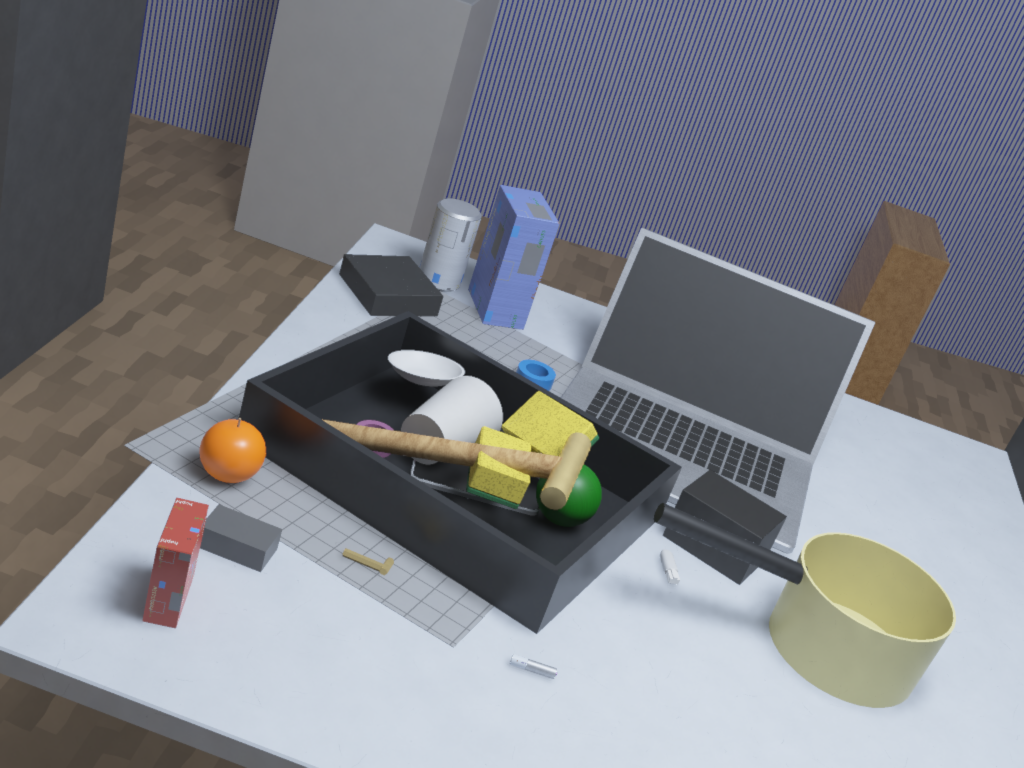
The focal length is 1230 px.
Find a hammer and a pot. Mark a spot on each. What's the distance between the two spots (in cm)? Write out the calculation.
Hammer: at (468, 453), depth: about 129.1 cm
Pot: at (857, 589), depth: about 138.9 cm
Offset across the image: about 46.3 cm
Depth offset = 138.9 - 129.1 = 9.8 cm
Distance = sqrt(offset across the image^2 + depth offset^2) = sqrt(46.3^2 + 9.8^2) = 47.3 cm
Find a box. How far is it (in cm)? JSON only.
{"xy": [730, 516], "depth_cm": 137.2}
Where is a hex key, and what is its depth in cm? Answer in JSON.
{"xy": [369, 561], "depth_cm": 121.9}
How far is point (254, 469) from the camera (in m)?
1.257
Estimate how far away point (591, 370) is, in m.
1.700
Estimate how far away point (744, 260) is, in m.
4.601
